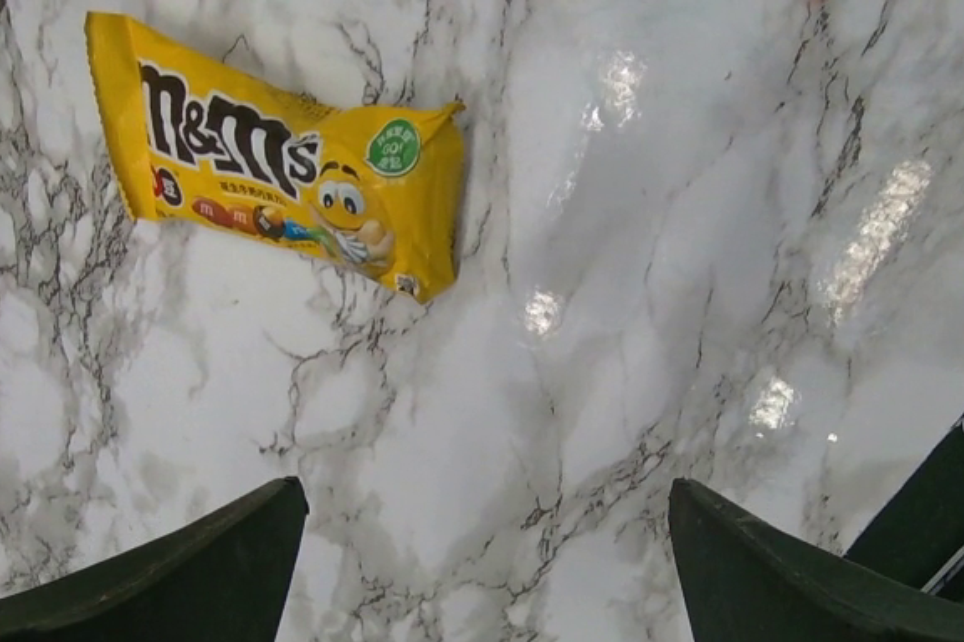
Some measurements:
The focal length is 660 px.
Should the jaws be shifted right to match up with the yellow candy bag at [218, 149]?
A: No
B: Yes
A
What depth would a depth sensor at the camera report for the yellow candy bag?
A: 19.9 cm
B: 6.0 cm
C: 3.3 cm
D: 10.9 cm
A
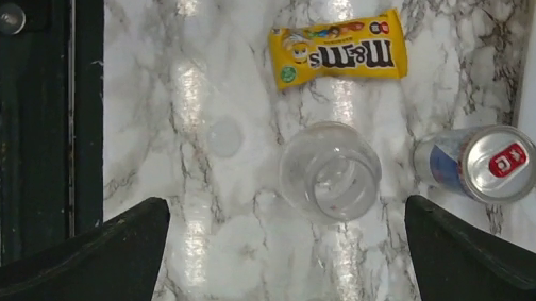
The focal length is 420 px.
Should the jaws be shifted right to match up with the soda can at [488, 164]?
A: Yes
B: No
A
What depth would a depth sensor at the camera report for the yellow candy bag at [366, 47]?
A: 37.6 cm
B: 23.9 cm
A
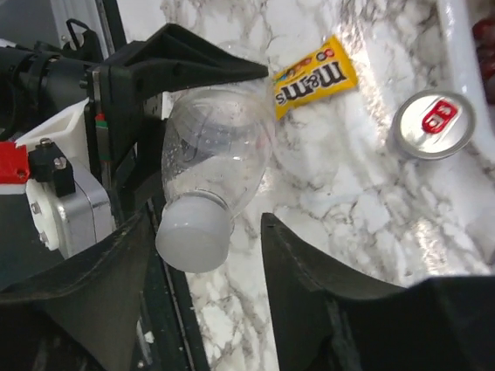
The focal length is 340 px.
Should the jaws be shifted right to match up with the yellow candy bag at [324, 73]?
A: Yes
B: No
A
What depth would a depth sensor at the camera report for the yellow candy bag?
A: 38.2 cm
B: 65.2 cm
C: 13.2 cm
D: 22.4 cm
A
